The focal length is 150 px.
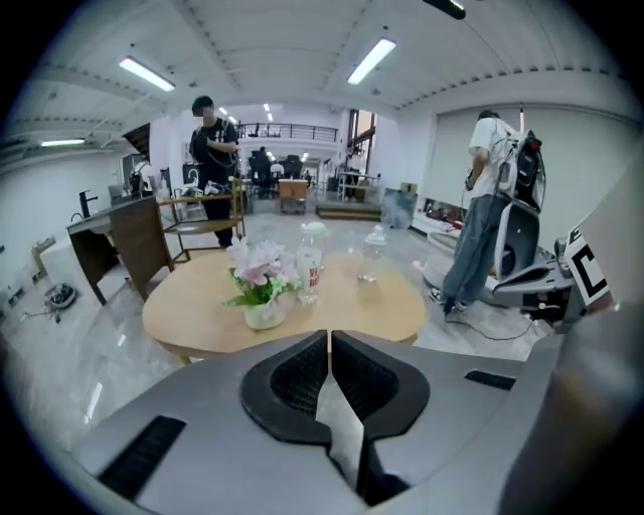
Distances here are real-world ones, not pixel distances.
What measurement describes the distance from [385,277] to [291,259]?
0.41m

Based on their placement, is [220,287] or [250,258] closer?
[250,258]

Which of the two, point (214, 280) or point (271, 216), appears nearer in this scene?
point (214, 280)

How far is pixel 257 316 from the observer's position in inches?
12.56

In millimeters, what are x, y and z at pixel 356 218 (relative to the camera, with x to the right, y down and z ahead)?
(695, -773, 3224)

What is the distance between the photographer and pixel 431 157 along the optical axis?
90.93 inches

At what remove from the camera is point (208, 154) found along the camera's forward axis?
89.2cm

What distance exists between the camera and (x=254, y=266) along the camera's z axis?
0.29 m

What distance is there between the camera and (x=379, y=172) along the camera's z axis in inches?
147.55

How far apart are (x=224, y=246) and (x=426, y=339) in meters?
1.87

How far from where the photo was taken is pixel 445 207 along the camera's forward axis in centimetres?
227.7

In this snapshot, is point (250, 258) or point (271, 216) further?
point (271, 216)

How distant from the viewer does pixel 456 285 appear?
2.771 feet

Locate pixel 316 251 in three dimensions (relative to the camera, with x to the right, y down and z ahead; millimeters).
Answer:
(-21, -6, 378)

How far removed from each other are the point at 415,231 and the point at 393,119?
2.80m

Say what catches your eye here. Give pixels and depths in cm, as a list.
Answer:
- table (201, 313): 34.7 cm

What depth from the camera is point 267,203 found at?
3.24m

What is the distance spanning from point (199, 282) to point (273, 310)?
37.5cm
